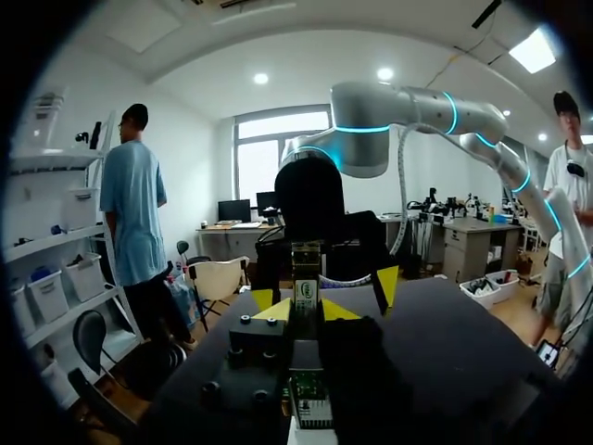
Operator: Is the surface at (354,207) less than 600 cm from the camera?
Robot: Yes.
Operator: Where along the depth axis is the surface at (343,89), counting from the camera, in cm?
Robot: It's 23.7 cm away.
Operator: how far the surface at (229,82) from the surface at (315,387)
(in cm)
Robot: They're about 271.7 cm apart.
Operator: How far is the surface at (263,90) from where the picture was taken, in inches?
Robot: The camera is 83.6 in from the surface at (263,90).
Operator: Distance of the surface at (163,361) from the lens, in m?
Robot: 0.434 m, roughly.
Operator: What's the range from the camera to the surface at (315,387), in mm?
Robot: The depth is 124 mm.
